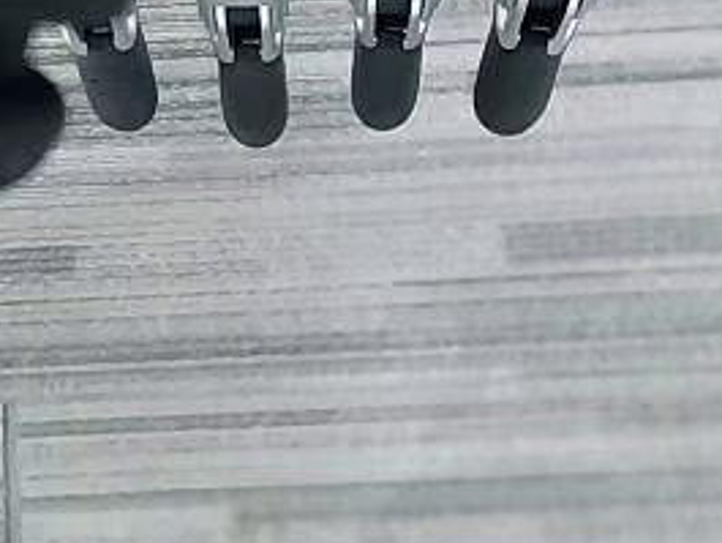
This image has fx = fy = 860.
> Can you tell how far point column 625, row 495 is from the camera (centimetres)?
approximately 61.4 centimetres
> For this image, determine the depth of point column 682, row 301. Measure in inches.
approximately 25.0 inches
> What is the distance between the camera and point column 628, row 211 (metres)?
approximately 0.641 metres
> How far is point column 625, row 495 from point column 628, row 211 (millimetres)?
approximately 195 millimetres
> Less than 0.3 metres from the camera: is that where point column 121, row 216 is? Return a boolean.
false
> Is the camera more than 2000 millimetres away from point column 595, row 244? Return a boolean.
false
